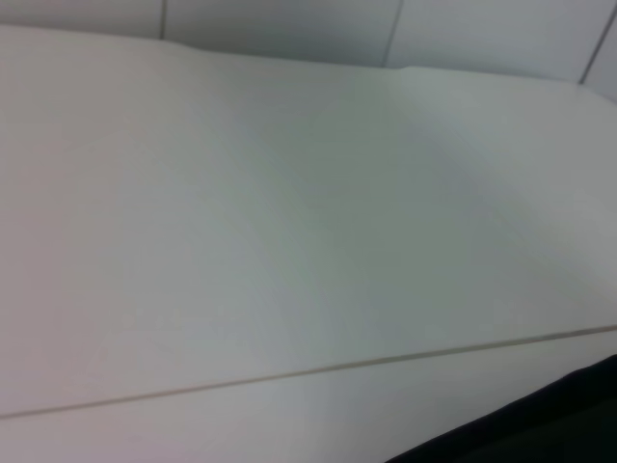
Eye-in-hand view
1. How far away does point (78, 195) sit from the point where this was shot? Use millimetres. A rough figure will do. Use a full sentence.
From where the picture was taken, point (78, 195) is about 439mm away.
2. Along the viewing direction, how far away is point (330, 100)? Use millimetres. A rough figure will do. Use a full sentence.
From the viewpoint of this photo, point (330, 100) is 710mm away.
3. Does the camera see point (473, 53) from a shorter distance than point (340, 414)? Reply YES or NO.
NO
